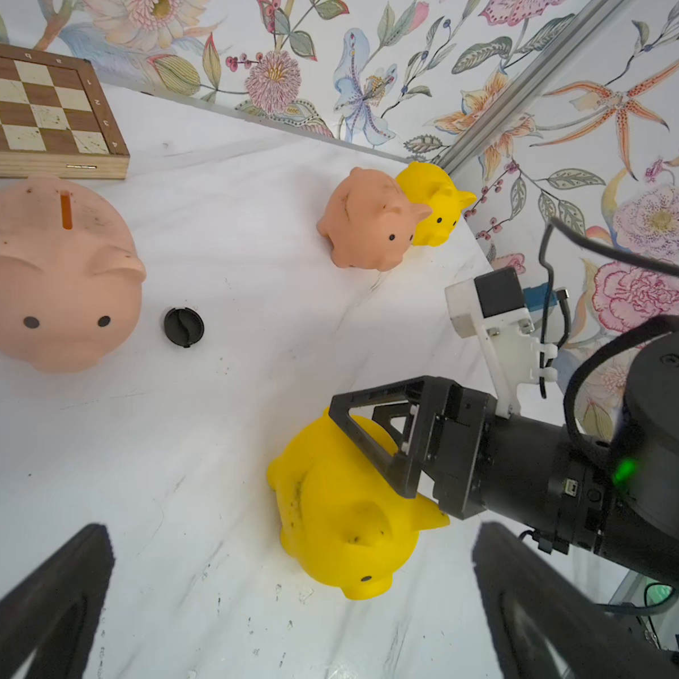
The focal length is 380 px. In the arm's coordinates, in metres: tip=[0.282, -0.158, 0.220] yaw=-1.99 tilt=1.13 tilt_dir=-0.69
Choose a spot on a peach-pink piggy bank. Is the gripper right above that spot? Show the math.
Peach-pink piggy bank: at (52, 265)
Where the gripper would land: (139, 580)
Gap right in the image ~ -0.092 m
Gap up in the image ~ 0.132 m
Image right, in the arm's axes = (cos(yaw), sin(yaw)) = (cos(-1.99), sin(-1.99)) = (-0.407, -0.913)
Image up, in the arm's axes = (-sin(yaw), cos(yaw)) = (0.913, -0.407)
Move = gap right * image right + gap up * image up = -0.092 * (-0.407, -0.913) + 0.132 * (0.913, -0.407) = (0.158, 0.030) m
Target = tip + move = (0.282, -0.158) + (0.158, 0.030) = (0.440, -0.128) m
Length of the move = sqrt(0.158**2 + 0.030**2) = 0.161 m
Lined up (within 0.02 m)? 0.161 >= 0.02, so no
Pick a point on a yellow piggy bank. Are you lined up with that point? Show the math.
Yellow piggy bank: at (351, 527)
Where the gripper would land: (139, 580)
Gap right in the image ~ 0.101 m
Gap up in the image ~ 0.024 m
Image right, in the arm's axes = (cos(yaw), sin(yaw)) = (cos(-1.99), sin(-1.99)) = (-0.407, -0.913)
Image up, in the arm's axes = (-sin(yaw), cos(yaw)) = (0.913, -0.407)
Move = gap right * image right + gap up * image up = 0.101 * (-0.407, -0.913) + 0.024 * (0.913, -0.407) = (-0.019, -0.102) m
Target = tip + move = (0.282, -0.158) + (-0.019, -0.102) = (0.263, -0.260) m
Length of the move = sqrt((-0.019)**2 + (-0.102)**2) = 0.104 m
Lined up (within 0.02 m)? 0.104 >= 0.02, so no
